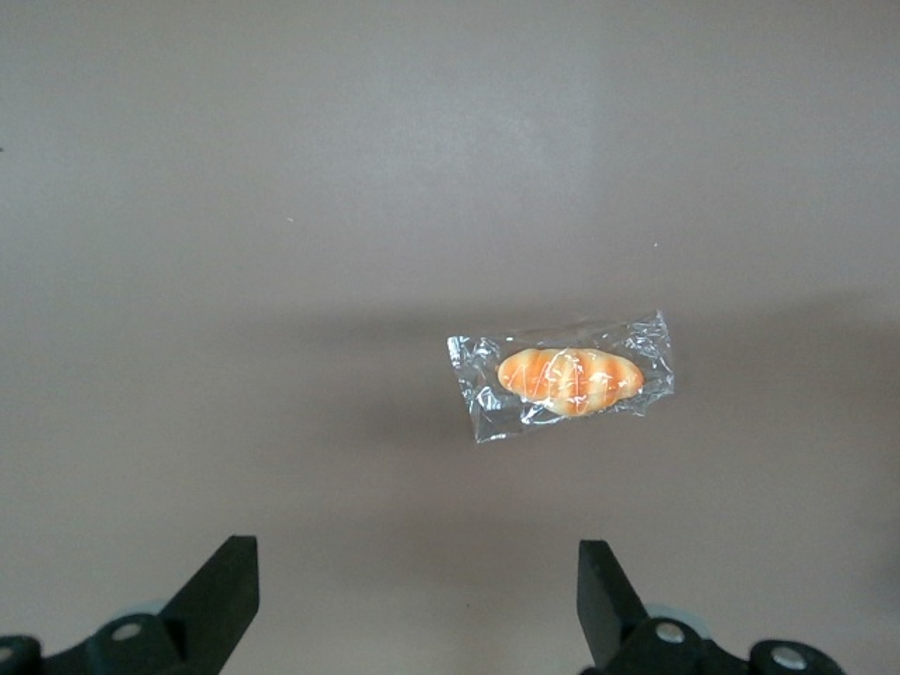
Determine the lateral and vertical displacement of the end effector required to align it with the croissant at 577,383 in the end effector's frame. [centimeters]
Move 12.5 cm right and 3.7 cm down.
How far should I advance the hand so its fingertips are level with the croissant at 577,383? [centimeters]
About 32.8 cm, forward only.
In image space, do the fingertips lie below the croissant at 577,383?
Yes.
